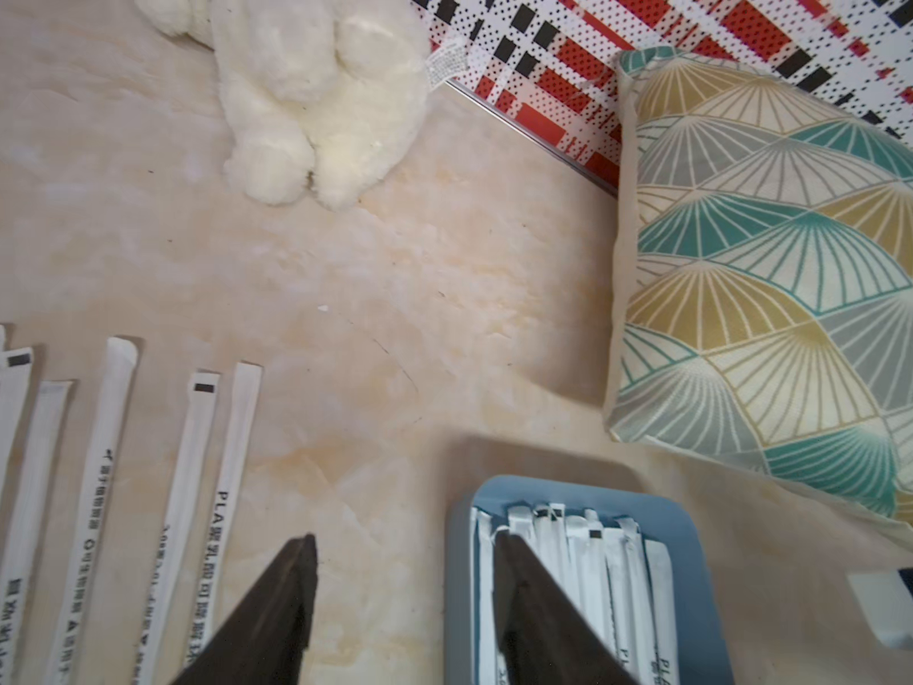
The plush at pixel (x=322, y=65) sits 22.9 cm from the gripper's fingertips.
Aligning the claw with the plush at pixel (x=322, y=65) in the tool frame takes 4.4 cm to the left and 11.8 cm up.
